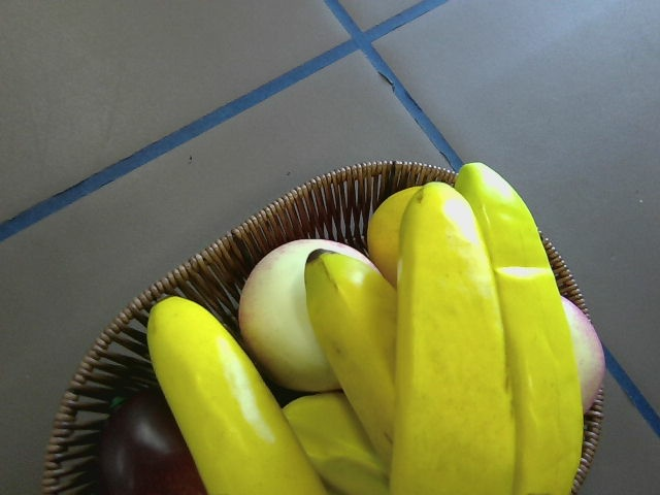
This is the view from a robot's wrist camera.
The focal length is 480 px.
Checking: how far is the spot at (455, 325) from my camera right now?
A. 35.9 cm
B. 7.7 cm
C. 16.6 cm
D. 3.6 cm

C. 16.6 cm

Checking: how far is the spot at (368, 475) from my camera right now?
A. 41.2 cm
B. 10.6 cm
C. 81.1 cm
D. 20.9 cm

D. 20.9 cm

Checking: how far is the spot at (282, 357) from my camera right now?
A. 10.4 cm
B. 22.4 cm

B. 22.4 cm

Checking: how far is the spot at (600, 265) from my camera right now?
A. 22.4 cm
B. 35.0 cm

B. 35.0 cm

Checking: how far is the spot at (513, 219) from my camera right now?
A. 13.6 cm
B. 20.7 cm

B. 20.7 cm

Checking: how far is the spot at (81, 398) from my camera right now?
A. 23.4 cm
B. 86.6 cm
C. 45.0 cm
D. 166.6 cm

A. 23.4 cm

